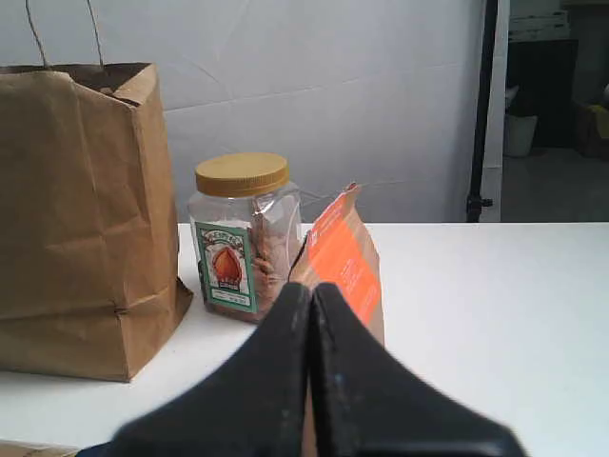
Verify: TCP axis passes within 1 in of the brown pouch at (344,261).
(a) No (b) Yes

a

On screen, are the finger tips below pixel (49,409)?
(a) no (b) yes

a

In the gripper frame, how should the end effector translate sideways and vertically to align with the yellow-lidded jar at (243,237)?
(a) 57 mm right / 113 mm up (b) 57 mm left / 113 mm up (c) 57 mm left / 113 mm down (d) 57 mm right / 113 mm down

c

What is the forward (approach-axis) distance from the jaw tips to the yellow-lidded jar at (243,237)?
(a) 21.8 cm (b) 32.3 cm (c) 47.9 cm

b

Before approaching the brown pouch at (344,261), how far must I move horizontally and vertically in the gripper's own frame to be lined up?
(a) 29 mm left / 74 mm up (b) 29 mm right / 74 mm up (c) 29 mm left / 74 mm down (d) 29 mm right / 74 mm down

d

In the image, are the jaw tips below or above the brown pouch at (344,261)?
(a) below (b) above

a

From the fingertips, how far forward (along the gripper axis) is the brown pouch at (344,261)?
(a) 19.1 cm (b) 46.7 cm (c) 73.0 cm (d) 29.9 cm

a

